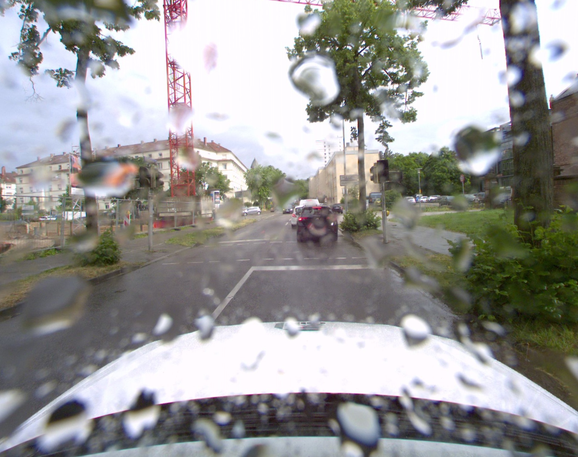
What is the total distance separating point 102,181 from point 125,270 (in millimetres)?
12011

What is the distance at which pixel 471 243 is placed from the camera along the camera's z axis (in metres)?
3.90

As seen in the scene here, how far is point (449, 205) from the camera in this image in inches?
1614

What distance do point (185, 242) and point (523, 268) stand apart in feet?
42.1

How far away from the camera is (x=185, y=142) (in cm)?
3383

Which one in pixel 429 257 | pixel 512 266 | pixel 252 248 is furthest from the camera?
pixel 252 248

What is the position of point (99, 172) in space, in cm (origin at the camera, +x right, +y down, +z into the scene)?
(-1075, -316, 1766)

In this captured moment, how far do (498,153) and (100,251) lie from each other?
85.1 m

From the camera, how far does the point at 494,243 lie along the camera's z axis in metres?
4.00

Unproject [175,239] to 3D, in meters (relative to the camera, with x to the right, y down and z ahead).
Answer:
(-5.36, 0.45, 14.85)

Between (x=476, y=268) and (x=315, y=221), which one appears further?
(x=315, y=221)

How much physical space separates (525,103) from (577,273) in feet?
6.79

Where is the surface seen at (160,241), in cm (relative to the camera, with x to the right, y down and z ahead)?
(-585, 56, 1436)

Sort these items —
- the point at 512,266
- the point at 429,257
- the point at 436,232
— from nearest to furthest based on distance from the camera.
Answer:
the point at 512,266 < the point at 429,257 < the point at 436,232

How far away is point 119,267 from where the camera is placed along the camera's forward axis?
27.5ft

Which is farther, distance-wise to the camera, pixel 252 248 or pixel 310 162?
pixel 310 162

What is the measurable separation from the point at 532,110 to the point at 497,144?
83330mm

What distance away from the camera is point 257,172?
226 ft

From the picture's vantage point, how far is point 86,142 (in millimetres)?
8146

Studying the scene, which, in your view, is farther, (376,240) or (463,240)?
(376,240)

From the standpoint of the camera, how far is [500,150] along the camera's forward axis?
70.7 meters

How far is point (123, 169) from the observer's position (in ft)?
154

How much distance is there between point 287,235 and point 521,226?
12.1 meters
